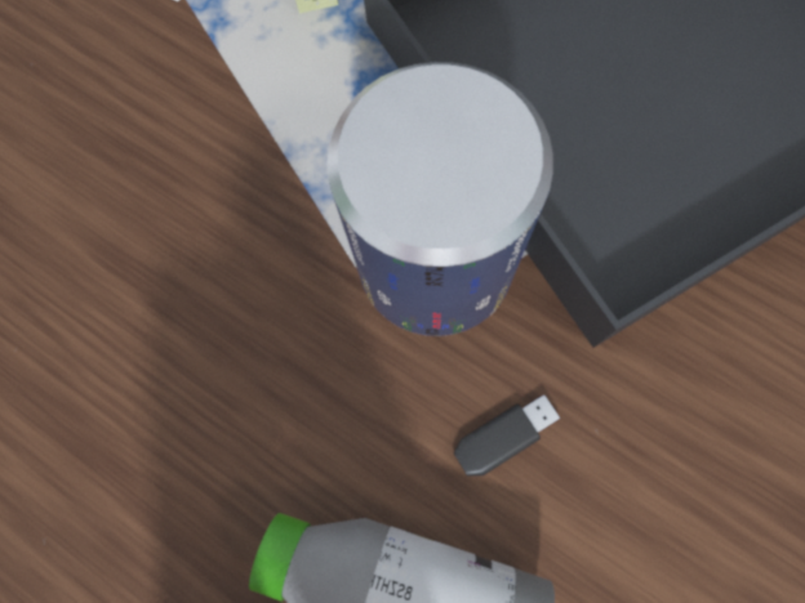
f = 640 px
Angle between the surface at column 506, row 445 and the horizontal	1 deg
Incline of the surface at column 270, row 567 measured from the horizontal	10 deg
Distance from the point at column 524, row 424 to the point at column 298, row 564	11.1 cm
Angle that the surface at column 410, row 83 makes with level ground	0 deg
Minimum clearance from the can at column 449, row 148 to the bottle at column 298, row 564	8.3 cm
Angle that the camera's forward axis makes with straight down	16 deg
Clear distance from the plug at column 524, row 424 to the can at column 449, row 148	4.0 cm
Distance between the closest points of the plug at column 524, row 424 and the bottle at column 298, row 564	3.2 cm
